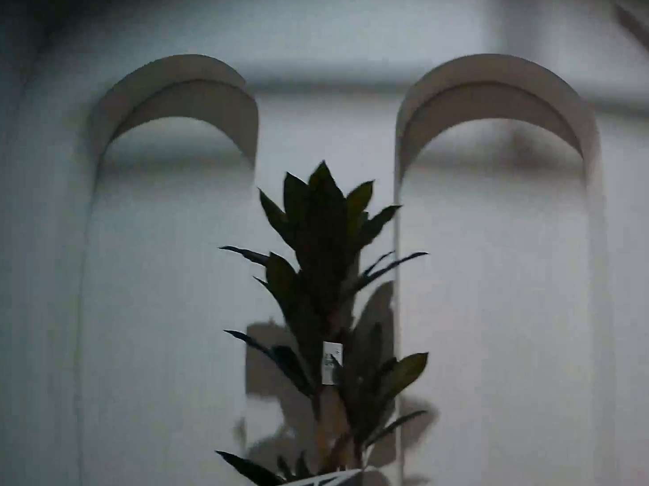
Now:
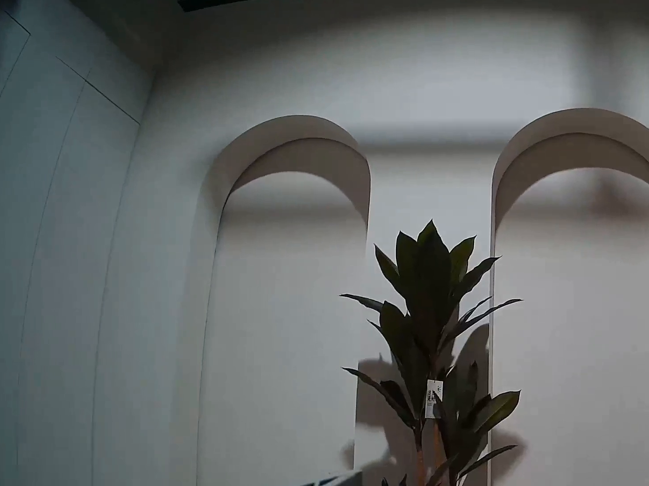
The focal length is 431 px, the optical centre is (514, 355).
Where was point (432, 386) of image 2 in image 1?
[330, 348]
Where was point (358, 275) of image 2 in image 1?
[243, 228]
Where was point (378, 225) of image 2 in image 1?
[265, 171]
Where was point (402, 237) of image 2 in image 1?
[290, 178]
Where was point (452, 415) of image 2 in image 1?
[353, 380]
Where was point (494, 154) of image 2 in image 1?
[397, 98]
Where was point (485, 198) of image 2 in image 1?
[388, 145]
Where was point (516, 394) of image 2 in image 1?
[424, 357]
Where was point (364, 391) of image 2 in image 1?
[253, 358]
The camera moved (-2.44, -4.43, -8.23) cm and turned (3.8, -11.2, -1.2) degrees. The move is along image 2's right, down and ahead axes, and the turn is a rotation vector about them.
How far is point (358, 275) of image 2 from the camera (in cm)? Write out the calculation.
Same point in image 1: (243, 228)
Lens distortion: too large to triangulate
Estimated depth ≈ 181.3 cm
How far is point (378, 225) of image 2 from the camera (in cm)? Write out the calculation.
Same point in image 1: (265, 171)
Lens distortion: too large to triangulate
Estimated depth ≈ 166.3 cm
